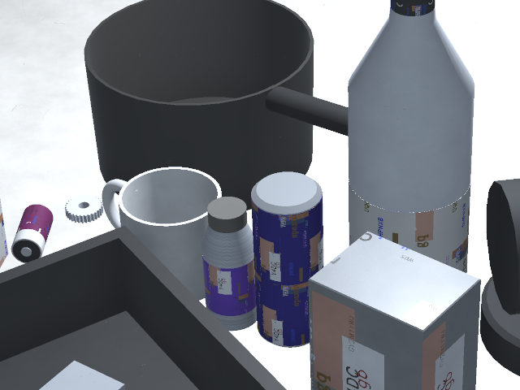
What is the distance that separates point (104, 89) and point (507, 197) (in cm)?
38.2

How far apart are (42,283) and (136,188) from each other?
0.129 m

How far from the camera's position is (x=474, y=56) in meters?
1.663

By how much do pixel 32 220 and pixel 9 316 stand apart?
0.148 meters

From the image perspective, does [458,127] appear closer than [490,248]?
Yes

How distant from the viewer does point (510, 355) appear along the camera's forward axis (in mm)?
1263

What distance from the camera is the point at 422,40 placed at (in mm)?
1135

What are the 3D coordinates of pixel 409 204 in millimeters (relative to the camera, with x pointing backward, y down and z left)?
(-1181, 7, -104)

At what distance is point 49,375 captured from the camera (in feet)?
4.225

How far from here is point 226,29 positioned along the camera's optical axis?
1.568 m

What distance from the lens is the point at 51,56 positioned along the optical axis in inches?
66.65

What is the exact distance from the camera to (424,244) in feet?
3.942

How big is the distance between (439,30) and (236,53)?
0.459 m

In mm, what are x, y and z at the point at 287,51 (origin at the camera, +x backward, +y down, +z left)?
(-1540, -131, -25)

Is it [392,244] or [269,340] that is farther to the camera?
[269,340]

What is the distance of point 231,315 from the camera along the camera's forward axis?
132.0 centimetres

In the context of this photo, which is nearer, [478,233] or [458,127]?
[458,127]
